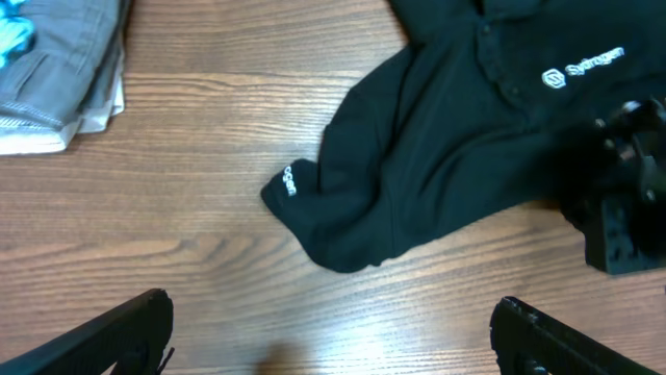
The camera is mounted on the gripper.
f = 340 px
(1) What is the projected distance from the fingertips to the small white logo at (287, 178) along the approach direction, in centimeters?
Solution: 21.3 centimeters
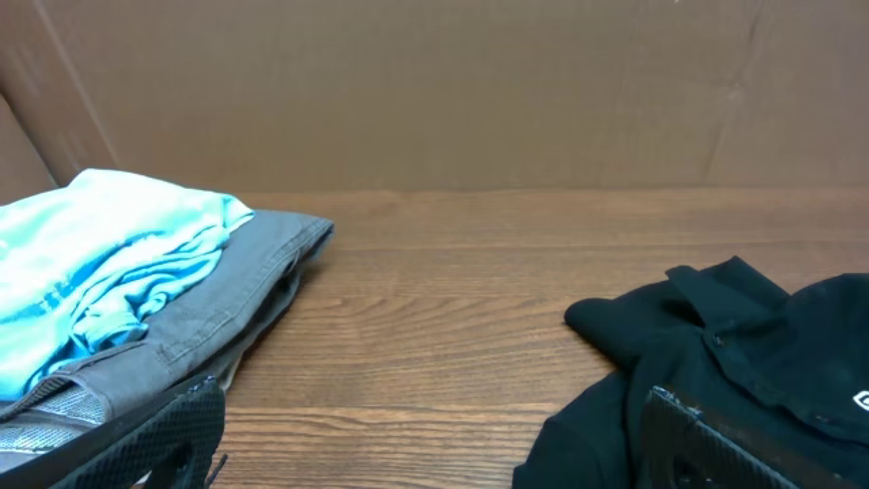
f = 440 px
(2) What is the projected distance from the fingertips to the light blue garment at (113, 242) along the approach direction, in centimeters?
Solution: 20.5 centimeters
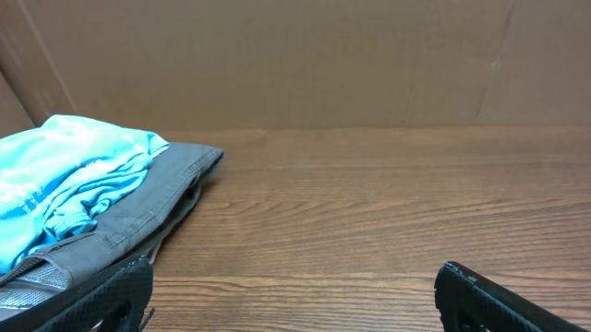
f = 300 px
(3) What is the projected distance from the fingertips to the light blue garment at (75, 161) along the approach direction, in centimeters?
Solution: 20.9 centimeters
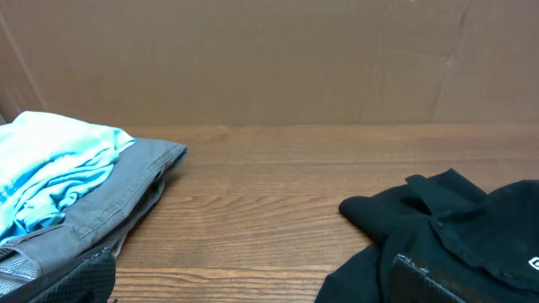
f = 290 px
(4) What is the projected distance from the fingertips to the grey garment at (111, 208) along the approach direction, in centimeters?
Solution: 17.1 centimeters
